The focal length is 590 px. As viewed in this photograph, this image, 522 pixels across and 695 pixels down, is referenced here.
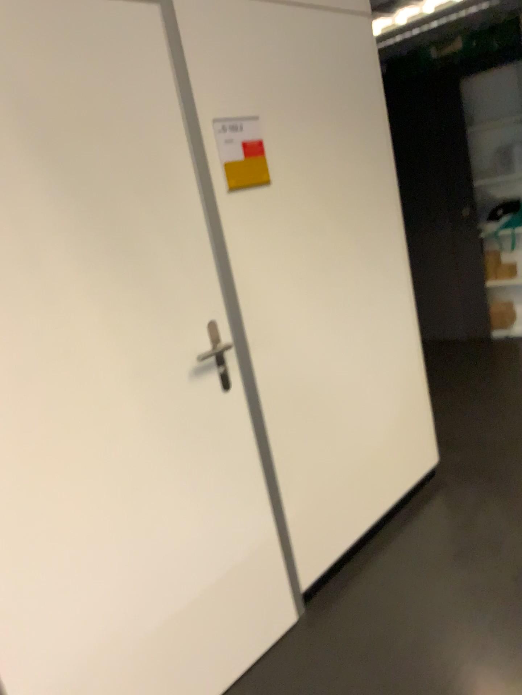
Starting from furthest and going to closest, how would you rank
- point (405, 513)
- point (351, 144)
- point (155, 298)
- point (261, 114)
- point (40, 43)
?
1. point (405, 513)
2. point (351, 144)
3. point (261, 114)
4. point (155, 298)
5. point (40, 43)

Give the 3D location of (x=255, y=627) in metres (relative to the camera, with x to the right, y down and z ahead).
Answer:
(-0.02, 0.94, 1.95)

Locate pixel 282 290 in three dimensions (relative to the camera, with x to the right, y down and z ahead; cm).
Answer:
(7, -19, 205)

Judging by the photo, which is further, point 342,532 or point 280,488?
point 342,532

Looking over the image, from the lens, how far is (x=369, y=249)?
2447 mm

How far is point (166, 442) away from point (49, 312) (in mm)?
506

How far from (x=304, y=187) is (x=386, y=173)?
1.90ft

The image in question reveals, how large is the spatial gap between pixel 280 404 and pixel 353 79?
1.35 m

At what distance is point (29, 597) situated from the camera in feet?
4.58

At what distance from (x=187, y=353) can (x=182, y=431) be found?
0.77 feet

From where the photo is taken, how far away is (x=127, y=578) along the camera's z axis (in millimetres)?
1597

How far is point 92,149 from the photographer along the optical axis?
59.4 inches

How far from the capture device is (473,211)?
15.0ft

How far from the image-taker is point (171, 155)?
1690 mm

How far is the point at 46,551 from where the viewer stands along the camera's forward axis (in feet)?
4.68

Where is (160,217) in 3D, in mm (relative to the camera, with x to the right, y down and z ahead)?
(-288, -365, 1667)

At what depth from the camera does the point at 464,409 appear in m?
3.56

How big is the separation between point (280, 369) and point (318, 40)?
1.23 metres

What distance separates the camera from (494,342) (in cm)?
468

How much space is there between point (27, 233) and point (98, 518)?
2.43 feet

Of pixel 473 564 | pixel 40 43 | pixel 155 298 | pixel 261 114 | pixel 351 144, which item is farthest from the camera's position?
pixel 351 144

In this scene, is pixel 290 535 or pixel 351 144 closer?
pixel 290 535

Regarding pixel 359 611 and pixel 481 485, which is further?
pixel 481 485
